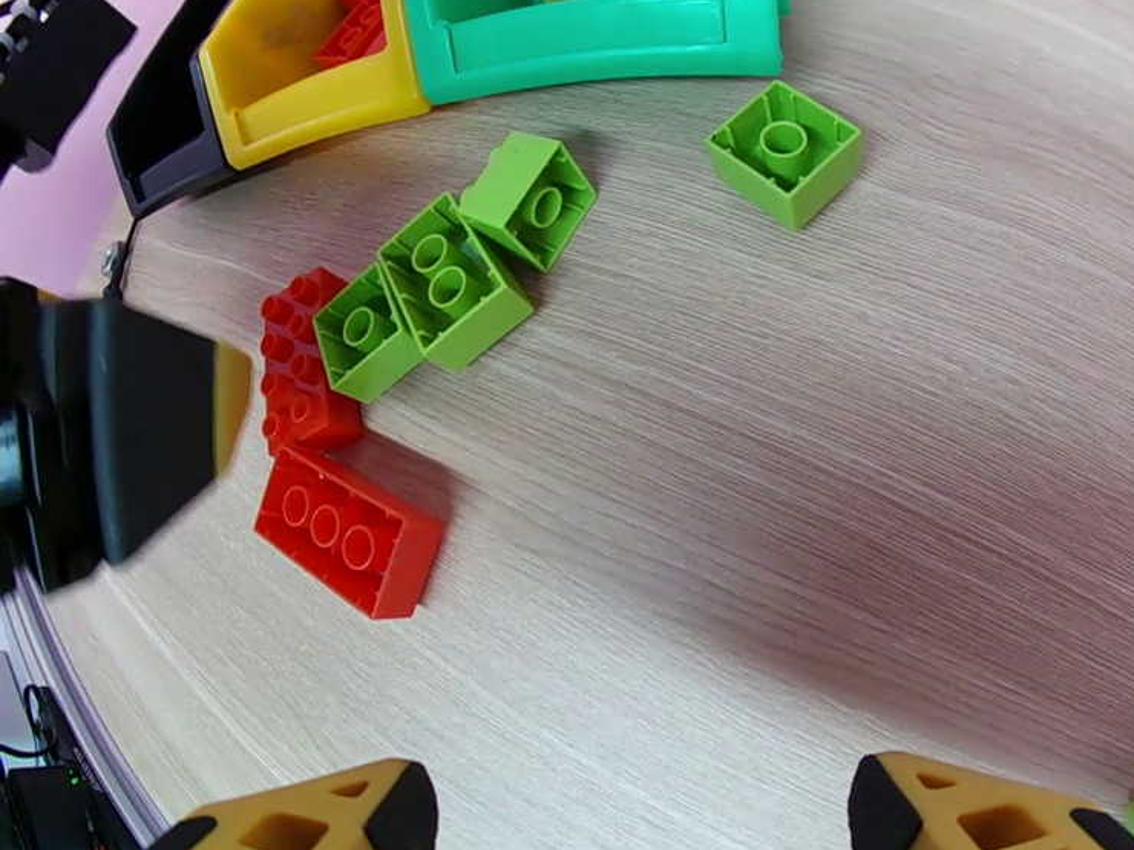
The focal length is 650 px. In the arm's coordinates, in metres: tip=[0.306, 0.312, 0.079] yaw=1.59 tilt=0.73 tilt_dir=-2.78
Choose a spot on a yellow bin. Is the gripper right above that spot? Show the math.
Yellow bin: pixel (275, 101)
Where the gripper would land: (723, 718)
Gap right in the image ≈ -0.164 m
Gap up in the image ≈ 0.224 m
Image right, in the arm's axes = (cos(yaw), sin(yaw)) = (cos(1.59), sin(1.59)) = (-0.019, 1.000)
Image up, in the arm's axes = (-sin(yaw), cos(yaw)) = (-1.000, -0.019)
Move = gap right * image right + gap up * image up = -0.164 * (-0.019, 1.000) + 0.224 * (-1.000, -0.019) = (-0.221, -0.168) m
Target = tip + move = (0.306, 0.312) + (-0.221, -0.168) = (0.085, 0.144) m
Length of the move = sqrt((-0.221)^2 + (-0.168)^2) = 0.278 m
Lined up (within 0.02 m)? 0.278 >= 0.02, so no
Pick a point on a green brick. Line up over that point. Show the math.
Green brick: pixel (789, 153)
Where the gripper would land: (723, 718)
Gap right in the image ≈ 0.029 m
Gap up in the image ≈ 0.144 m
Image right, in the arm's axes = (cos(yaw), sin(yaw)) = (cos(1.59), sin(1.59)) = (-0.019, 1.000)
Image up, in the arm's axes = (-sin(yaw), cos(yaw)) = (-1.000, -0.019)
Move = gap right * image right + gap up * image up = 0.029 * (-0.019, 1.000) + 0.144 * (-1.000, -0.019) = (-0.145, 0.026) m
Target = tip + move = (0.306, 0.312) + (-0.145, 0.026) = (0.161, 0.338) m
Length of the move = sqrt((-0.145)^2 + 0.026^2) = 0.147 m
Lined up before the move (within 0.02 m)? 0.147 >= 0.02, so no
